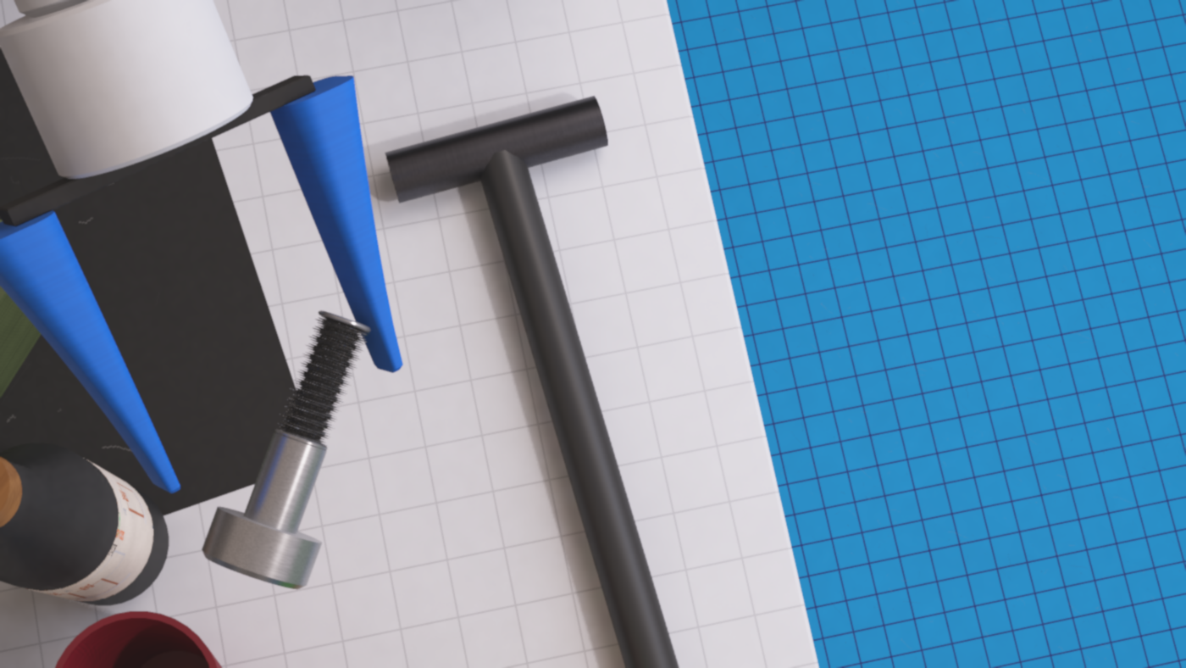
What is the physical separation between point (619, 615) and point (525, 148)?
236 millimetres

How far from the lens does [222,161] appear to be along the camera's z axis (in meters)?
0.934

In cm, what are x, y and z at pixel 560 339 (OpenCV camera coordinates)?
(-1.6, 0.3, 89.6)

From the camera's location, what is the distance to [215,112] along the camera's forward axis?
0.571m

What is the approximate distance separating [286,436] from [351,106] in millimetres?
114

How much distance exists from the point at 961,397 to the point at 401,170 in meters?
1.014

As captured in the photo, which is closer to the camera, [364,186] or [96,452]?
[364,186]

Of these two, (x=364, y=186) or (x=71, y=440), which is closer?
(x=364, y=186)

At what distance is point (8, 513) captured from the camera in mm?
675

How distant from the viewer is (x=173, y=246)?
0.924 m

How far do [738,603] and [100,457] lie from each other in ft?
1.058

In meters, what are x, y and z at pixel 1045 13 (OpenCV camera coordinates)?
(0.468, -0.331, 1.888)

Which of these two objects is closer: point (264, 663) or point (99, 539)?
point (99, 539)

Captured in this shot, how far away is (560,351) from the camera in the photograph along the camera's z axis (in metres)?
0.895

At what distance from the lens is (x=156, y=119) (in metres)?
0.560

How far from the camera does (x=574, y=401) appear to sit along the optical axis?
0.890m

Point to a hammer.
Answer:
[553, 338]

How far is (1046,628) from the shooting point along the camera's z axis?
1.760m
